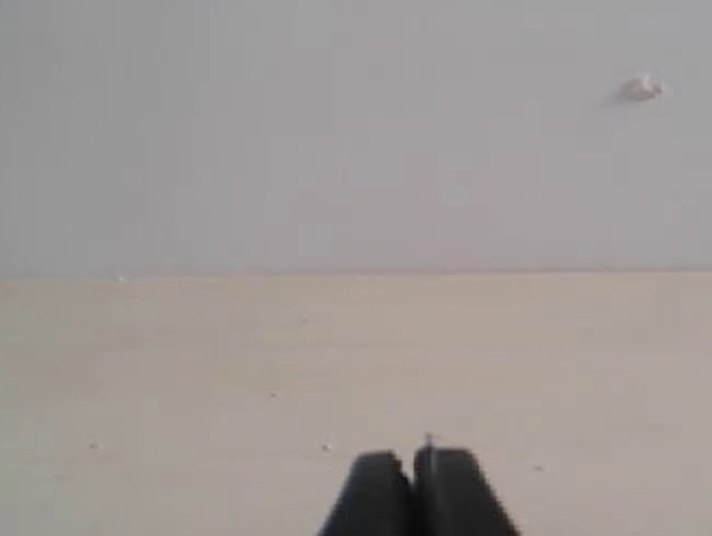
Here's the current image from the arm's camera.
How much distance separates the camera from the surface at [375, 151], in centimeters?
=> 67.3 centimeters.
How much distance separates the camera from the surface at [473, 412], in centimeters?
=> 55.2 centimeters.
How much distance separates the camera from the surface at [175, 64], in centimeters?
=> 65.2 centimeters.
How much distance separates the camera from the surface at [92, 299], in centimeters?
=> 69.5 centimeters.
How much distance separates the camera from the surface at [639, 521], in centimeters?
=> 46.6 centimeters.
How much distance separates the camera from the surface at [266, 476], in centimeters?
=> 51.0 centimeters.
